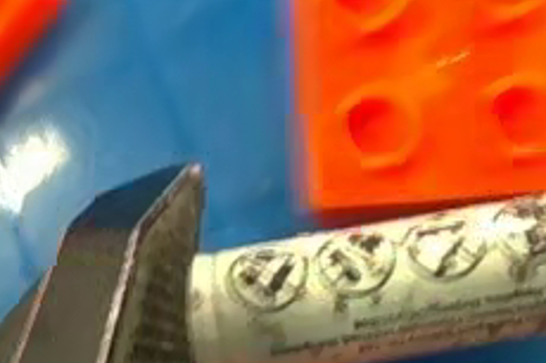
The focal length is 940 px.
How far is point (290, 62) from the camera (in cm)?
13.4
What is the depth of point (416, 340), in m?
0.094
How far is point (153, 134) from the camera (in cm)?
13.2
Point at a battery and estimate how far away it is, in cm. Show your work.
Pixel: (423, 278)
Edge pixels: (414, 217), (439, 350)
Apparent size = √((439 − 414)² + (350 − 217)²) = 135 px
Real size ≈ 1.4 cm
Distance from the camera = focal length × real size ÷ apparent size = 940 × 1.4 ÷ 135 = 9.7 cm
